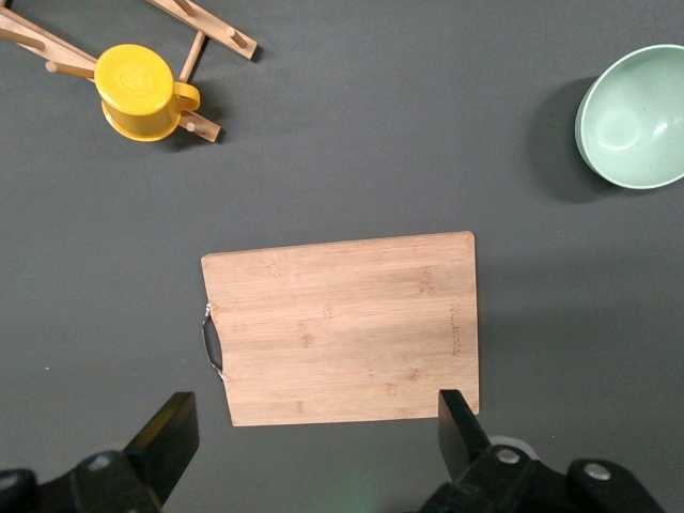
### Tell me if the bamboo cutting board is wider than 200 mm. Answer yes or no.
yes

